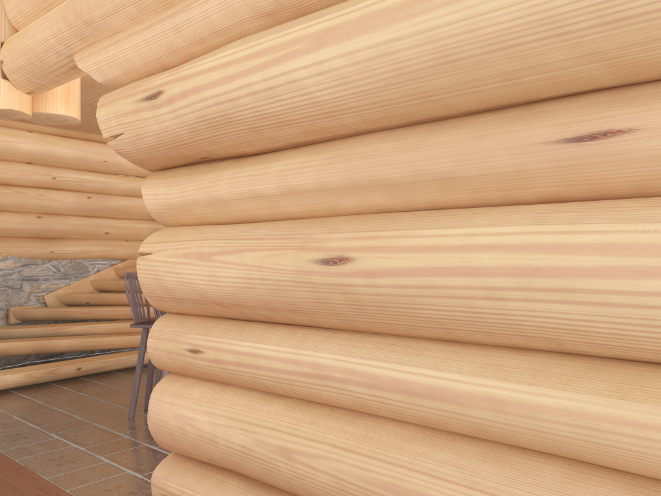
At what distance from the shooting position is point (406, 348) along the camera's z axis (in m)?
1.96

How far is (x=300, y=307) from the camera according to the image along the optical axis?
223 cm

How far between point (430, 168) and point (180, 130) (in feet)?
4.42

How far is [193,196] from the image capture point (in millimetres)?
2812

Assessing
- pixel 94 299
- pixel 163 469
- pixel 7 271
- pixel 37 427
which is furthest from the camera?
pixel 94 299

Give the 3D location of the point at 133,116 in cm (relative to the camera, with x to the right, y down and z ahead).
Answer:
(-101, -67, 294)

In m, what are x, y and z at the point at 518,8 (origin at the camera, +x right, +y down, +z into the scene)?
(0.52, -0.67, 1.59)

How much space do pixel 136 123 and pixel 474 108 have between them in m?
1.81

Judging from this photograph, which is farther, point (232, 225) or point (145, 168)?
point (145, 168)

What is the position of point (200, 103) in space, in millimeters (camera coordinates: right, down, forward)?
(-581, -645, 2558)

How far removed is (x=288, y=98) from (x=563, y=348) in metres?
1.34

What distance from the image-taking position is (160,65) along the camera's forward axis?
121 inches

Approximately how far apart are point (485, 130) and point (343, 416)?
1152 mm

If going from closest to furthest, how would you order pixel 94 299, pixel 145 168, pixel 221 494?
pixel 221 494 → pixel 145 168 → pixel 94 299

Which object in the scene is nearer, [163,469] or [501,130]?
[501,130]

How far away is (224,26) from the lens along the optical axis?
267 cm

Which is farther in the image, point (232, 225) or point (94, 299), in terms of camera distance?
point (94, 299)

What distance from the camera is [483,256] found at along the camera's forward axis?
168 cm

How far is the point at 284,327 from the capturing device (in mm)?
2410

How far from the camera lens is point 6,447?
441cm

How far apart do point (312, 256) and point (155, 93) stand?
4.27 ft

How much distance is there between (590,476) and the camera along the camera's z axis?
158 centimetres

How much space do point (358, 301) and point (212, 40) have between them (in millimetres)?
1555
